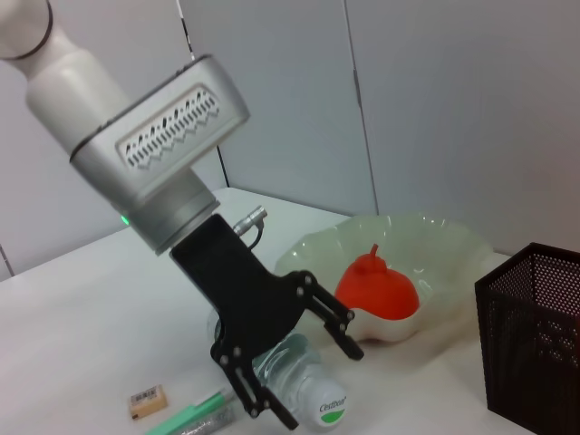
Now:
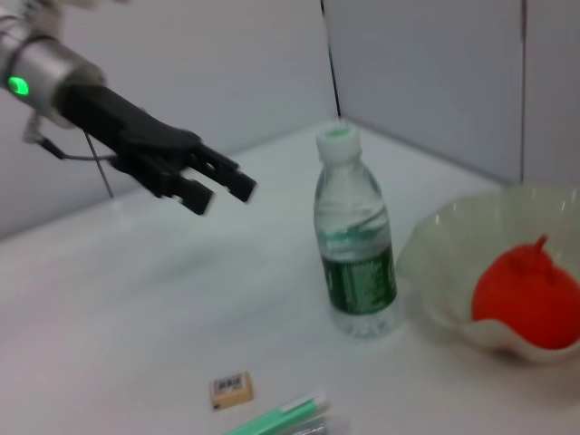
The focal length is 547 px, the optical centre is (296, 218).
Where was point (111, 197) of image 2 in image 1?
[12, 275]
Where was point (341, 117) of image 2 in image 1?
[229, 187]
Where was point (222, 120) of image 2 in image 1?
hidden
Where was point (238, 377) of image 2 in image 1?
[153, 389]
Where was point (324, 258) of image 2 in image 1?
hidden
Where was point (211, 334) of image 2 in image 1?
[124, 367]
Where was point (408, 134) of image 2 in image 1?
[287, 190]
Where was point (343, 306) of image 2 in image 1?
hidden
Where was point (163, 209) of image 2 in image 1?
[66, 276]
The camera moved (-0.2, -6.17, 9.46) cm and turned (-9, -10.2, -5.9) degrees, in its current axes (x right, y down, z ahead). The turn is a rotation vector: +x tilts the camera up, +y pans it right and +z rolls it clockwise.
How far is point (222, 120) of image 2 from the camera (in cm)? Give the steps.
Same point in image 1: hidden, so can't triangulate
Estimated depth: about 87.7 cm
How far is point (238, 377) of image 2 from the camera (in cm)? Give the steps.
Same point in image 1: (153, 389)
Lens distortion: small
Corrected for the turn = (153, 389) rotated by (9, 10.2, 5.9) degrees = (245, 285)
Parallax in y = 285 - 377 = -92 px
Pixels from centre = 285 - 218 = 67 px
Depth = (focal length * move down - pixels from centre * move ahead) / parallax = (547 * (-6.17) - 67 * 9.46) / (-92) = (-3374.99 - 633.82) / (-92) = -4008.81 / (-92) = 43.6 cm
